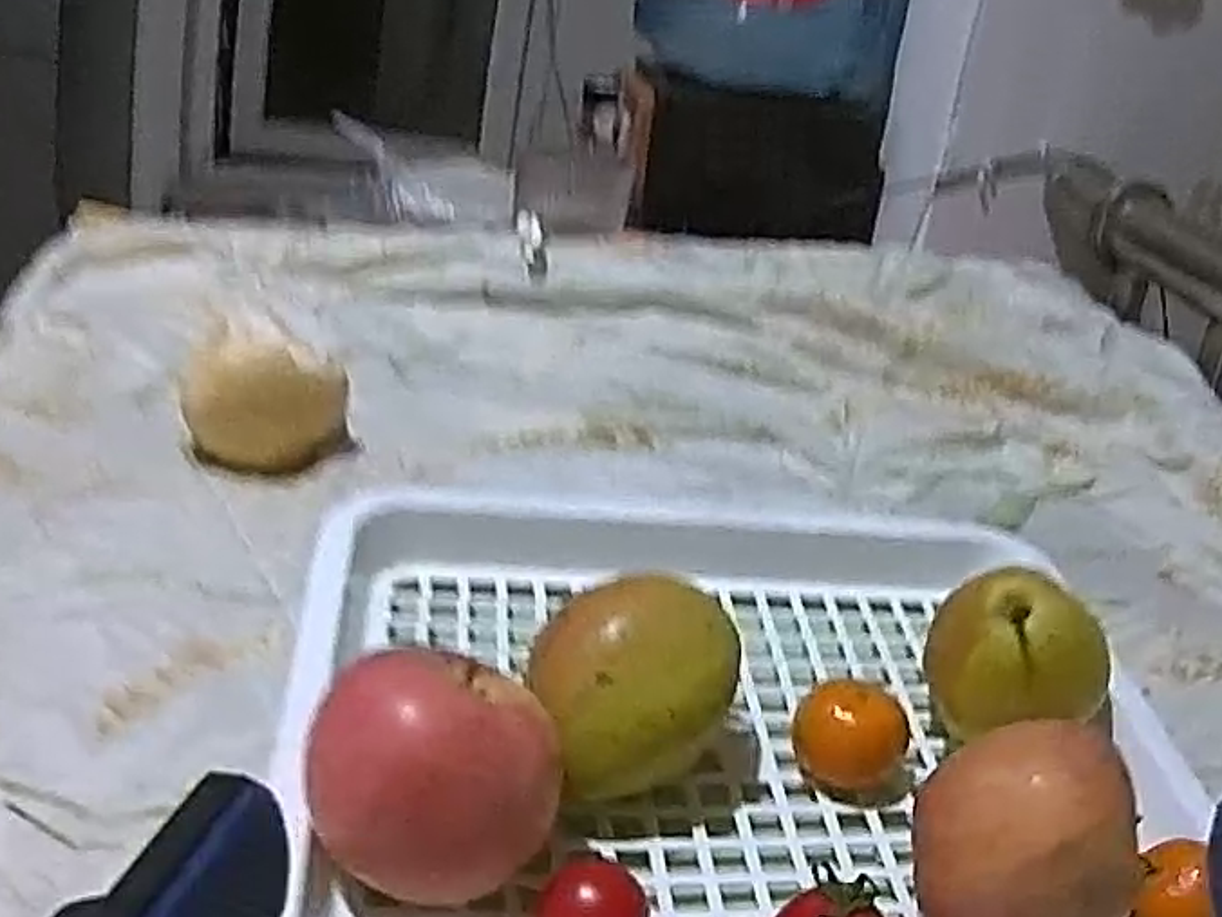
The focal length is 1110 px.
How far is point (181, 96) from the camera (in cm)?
218.9
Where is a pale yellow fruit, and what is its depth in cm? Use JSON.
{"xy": [264, 404], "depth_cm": 48.6}
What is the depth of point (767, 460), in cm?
60.5
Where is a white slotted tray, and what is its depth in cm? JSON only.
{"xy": [404, 568], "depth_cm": 44.0}
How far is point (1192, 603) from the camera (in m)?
0.529
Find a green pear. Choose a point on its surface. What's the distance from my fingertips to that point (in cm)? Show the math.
Where the fingertips would meet: pixel (741, 750), depth ≈ 13.1 cm
Green pear: pixel (1016, 650), depth ≈ 37.5 cm
Ahead = object depth − fingertip depth = 37.5 − 13.1 = 24.4 cm
Right of the fingertips ≈ 9.5 cm
Down from the fingertips ≈ 3.1 cm
Straight-line distance = √(ahead² + right² + down²) = √(24.4² + 9.5² + 3.1²) = 26.4 cm
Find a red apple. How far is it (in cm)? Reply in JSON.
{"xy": [434, 764], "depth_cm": 27.3}
